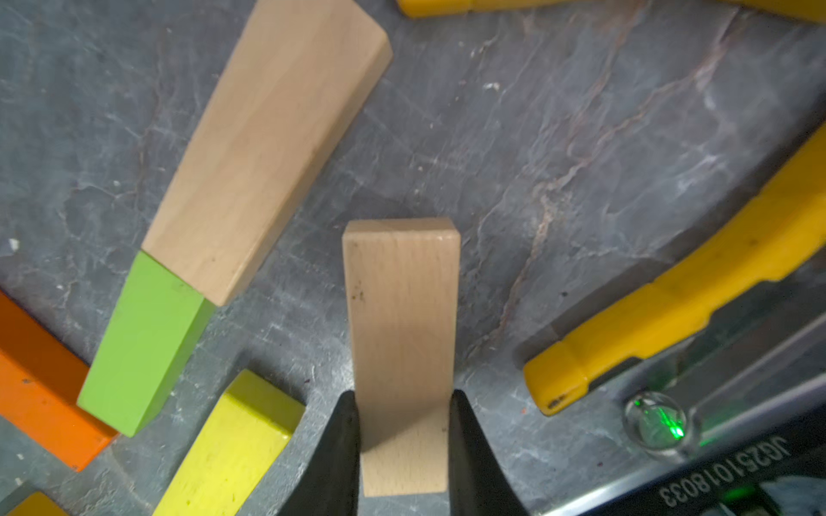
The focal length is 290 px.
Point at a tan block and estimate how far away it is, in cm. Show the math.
Location: (402, 335)
Opposite edges: (352, 359), (454, 354)
Size in pixels = sqrt((454 - 352)^2 + (359 - 354)^2) = 102 px
Actual size: about 2.9 cm
Distance from the camera = focal length * actual size / size in pixels = 290 * 2.9 / 102 = 8.2 cm
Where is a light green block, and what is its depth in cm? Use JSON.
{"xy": [143, 344], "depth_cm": 10.4}
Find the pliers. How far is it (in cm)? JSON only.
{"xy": [670, 286], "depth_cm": 8.4}
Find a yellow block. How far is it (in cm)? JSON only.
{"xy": [232, 446], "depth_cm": 11.1}
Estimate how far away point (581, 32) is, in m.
0.078
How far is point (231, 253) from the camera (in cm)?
8.9
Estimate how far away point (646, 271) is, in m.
0.094
